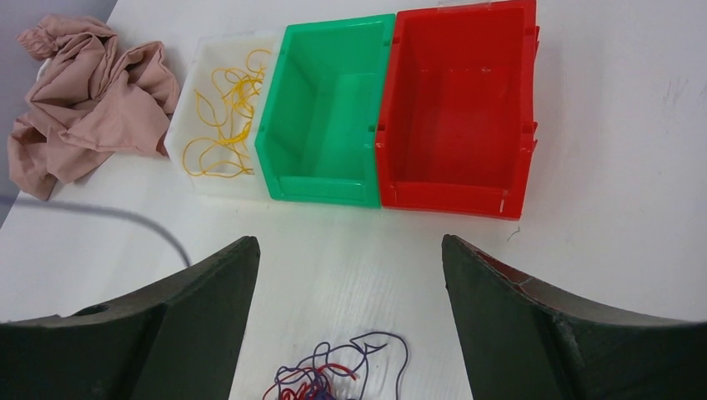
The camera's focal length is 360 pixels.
the translucent white bin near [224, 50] axial distance ahead of gripper - 32.4 centimeters.
the translucent white bin sideways correction - Left by 14.8 centimeters.
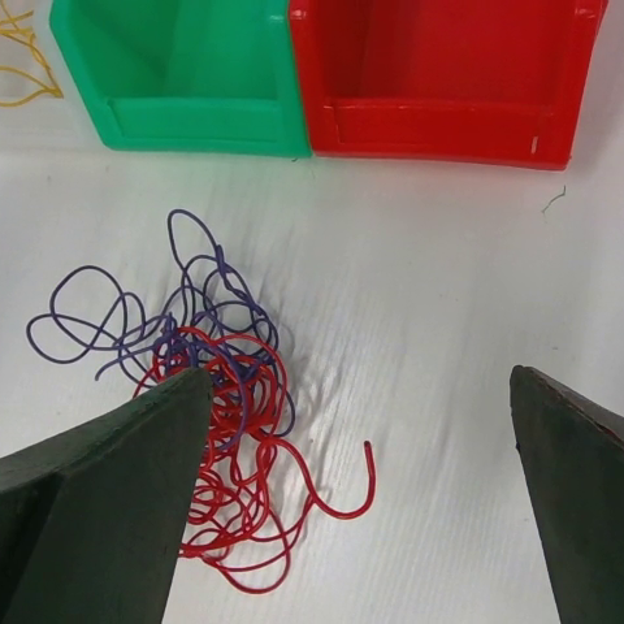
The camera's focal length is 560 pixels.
the green bin near [180, 64] axial distance ahead of gripper - 24.2 centimeters.
the translucent white bin near [50, 122] sideways correction - Left by 17.0 centimeters.
